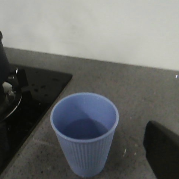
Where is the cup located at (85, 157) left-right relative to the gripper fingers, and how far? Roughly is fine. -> right by 10 mm
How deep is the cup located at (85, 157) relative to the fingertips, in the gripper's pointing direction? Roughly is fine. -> around 71 mm
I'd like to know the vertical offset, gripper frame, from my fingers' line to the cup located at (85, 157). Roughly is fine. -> down by 81 mm
